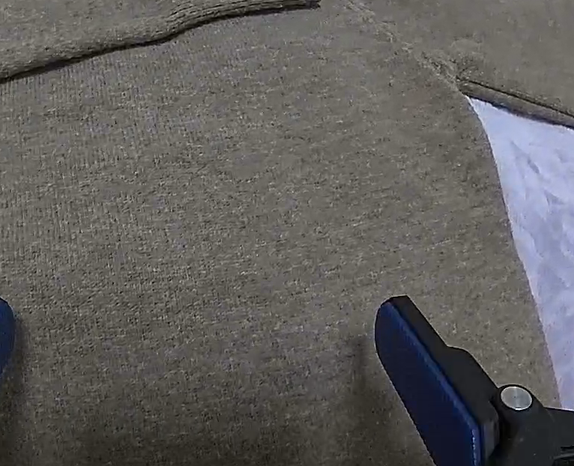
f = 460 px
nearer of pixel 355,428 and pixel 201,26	pixel 355,428
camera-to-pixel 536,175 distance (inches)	8.2
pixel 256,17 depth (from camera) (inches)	7.3
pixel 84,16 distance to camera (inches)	6.2
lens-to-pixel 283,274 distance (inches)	5.8
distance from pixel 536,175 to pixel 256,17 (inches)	6.1
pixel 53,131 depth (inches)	5.5
